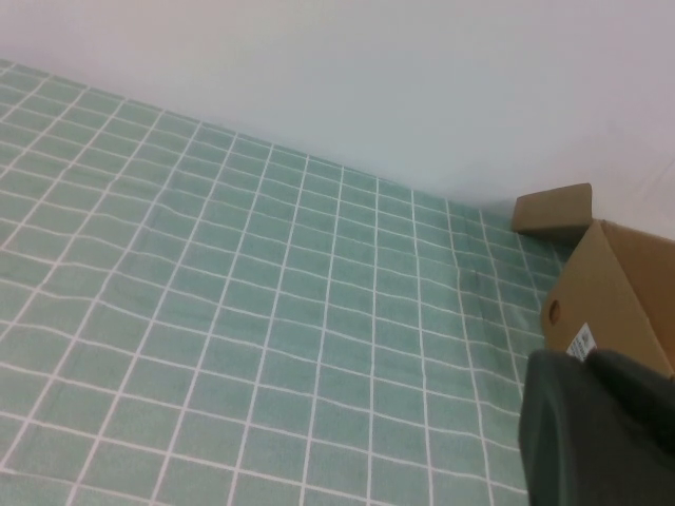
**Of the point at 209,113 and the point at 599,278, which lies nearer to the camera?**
the point at 599,278

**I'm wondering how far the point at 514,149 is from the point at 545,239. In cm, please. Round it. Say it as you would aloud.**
twelve centimetres

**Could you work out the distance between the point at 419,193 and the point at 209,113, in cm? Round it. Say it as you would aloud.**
twenty-nine centimetres

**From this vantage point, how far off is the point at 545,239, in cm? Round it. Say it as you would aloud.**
eighty-one centimetres

